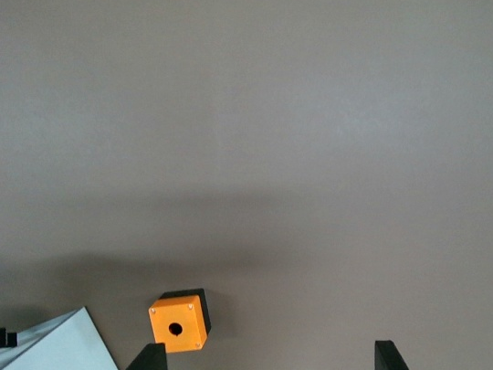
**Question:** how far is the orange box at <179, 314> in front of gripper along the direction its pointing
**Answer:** 36.8 centimeters from the fingertips.

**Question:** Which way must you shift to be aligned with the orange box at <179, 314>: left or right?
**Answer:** left

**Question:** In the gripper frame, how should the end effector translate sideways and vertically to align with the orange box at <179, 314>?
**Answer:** It's 16.3 centimeters left and 13.3 centimeters down in the gripper's frame.

